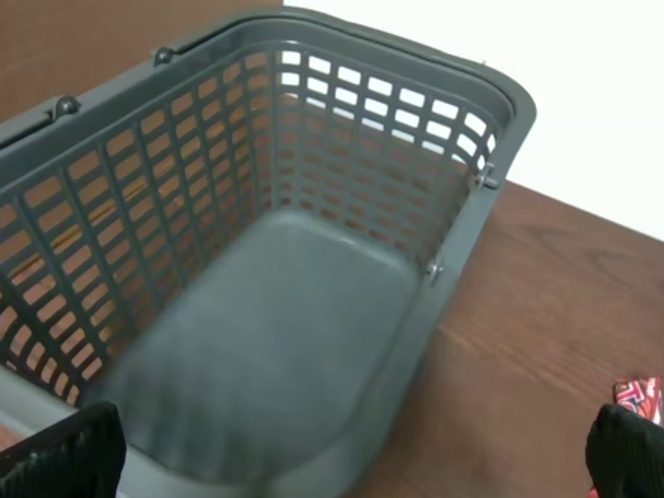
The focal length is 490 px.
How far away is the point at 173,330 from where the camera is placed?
512 millimetres

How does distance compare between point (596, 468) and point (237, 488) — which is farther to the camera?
point (237, 488)

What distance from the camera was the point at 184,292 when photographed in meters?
0.53

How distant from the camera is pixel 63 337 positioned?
1.339 feet

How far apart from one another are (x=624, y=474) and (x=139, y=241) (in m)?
0.43

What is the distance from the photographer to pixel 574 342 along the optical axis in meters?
0.58

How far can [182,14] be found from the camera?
0.63 meters

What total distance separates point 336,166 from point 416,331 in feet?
1.18

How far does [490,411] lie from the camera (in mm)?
510

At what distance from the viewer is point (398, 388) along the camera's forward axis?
224 mm

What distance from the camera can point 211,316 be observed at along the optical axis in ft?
1.73

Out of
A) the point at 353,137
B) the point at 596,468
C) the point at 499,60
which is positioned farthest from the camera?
the point at 499,60

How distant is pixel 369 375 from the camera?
495mm

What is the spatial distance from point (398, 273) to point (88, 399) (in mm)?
350

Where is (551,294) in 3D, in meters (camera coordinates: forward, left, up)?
(0.629, -0.289, -0.059)

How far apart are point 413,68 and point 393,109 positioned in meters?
0.04

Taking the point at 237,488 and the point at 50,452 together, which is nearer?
the point at 50,452

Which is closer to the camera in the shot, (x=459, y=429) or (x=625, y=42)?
(x=459, y=429)

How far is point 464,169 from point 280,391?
0.28 m

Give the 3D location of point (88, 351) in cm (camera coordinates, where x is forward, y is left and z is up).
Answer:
(44.8, 22.0, -9.3)

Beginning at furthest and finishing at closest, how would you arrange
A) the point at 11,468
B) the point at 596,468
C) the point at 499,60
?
the point at 499,60 > the point at 596,468 > the point at 11,468

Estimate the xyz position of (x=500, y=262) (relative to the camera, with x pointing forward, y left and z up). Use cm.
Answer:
(66.2, -23.2, -1.9)

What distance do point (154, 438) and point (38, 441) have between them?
15.84 inches
